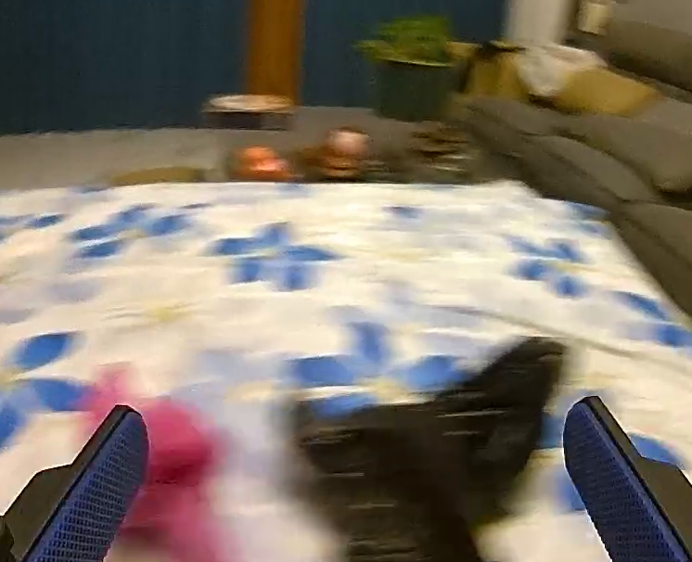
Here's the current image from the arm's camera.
Prompt: Compared with the blurred black crumpled wrapper at (425, 477), is the surface at (658, 398) closer to the camera? Reply YES or NO.
Response: NO

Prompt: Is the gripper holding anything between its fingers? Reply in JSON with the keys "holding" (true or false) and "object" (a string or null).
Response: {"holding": false, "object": null}

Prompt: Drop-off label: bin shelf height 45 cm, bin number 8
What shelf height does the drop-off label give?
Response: The label gives a shelf height of 45 cm.

Prompt: In this picture, how far from the camera is the surface at (158, 476)?
Response: about 19.9 cm

Prompt: Would the surface at (585, 131) be more than 400 cm from the camera in this shot? Reply YES or NO.
Response: NO

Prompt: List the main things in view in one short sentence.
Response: There is a flowered cloth, a blurry black item, a blurry pink item, a potted plant, a sofa and two gripper fingers.

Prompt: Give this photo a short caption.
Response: Gripper over a flowered cloth in a living room

